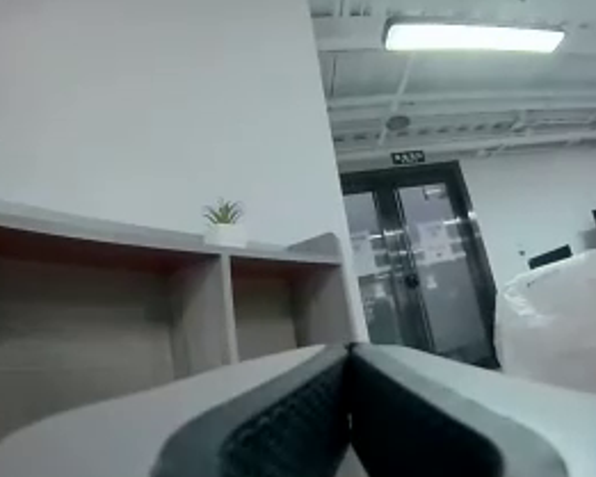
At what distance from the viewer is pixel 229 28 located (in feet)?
3.13

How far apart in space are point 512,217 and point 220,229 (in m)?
3.95

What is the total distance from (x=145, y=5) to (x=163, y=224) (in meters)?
0.83

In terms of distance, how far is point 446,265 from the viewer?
3.53 metres

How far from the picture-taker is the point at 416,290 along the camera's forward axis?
348.2 cm

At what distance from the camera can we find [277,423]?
8.0cm

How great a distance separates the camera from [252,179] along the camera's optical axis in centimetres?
81.4

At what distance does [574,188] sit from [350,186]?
2.91 metres

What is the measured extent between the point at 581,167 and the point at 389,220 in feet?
9.17

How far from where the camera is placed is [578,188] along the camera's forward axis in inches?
139.10

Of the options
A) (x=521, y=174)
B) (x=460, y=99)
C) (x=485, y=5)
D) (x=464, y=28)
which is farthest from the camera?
(x=521, y=174)

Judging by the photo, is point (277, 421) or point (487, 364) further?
point (487, 364)

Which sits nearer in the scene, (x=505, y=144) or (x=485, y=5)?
(x=485, y=5)

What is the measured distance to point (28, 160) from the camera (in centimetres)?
84.0

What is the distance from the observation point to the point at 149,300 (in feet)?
1.58

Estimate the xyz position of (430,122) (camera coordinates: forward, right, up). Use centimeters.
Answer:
(320.1, 134.9, 117.2)

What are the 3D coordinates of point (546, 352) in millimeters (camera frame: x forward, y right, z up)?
(178, 147, -75)

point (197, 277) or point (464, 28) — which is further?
point (464, 28)

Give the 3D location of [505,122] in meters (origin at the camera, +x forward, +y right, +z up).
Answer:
(3.259, 2.309, 1.248)

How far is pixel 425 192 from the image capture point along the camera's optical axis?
12.212ft

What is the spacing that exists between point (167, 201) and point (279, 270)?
1.230 ft

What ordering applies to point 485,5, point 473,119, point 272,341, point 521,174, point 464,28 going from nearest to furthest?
point 272,341 → point 464,28 → point 485,5 → point 473,119 → point 521,174

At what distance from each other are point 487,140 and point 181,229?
369.7 cm
